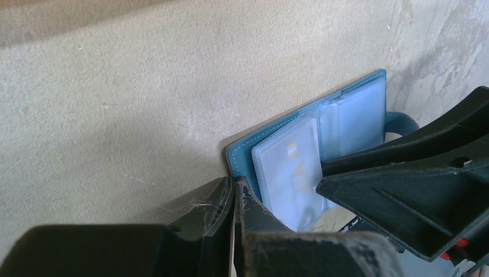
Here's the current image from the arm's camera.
1. How far is the card holder at pixel (243, 151) beyond where the jaws currently end, along the gripper axis? [millimeters] Tell me briefly.
12 mm or so.
2. Lateral offset, tool tip to the card holder at pixel (243, 151)? [millimeters] Tell me briefly.
My estimate is 5 mm to the right.
